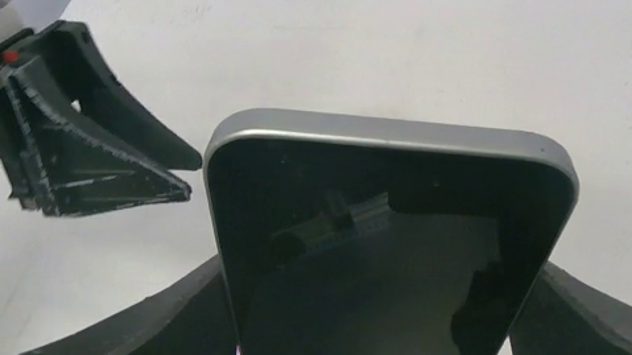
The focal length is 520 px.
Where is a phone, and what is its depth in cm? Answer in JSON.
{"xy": [378, 268], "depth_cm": 11.4}
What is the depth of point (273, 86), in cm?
58.0
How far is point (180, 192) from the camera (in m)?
0.336
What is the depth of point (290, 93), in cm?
56.9
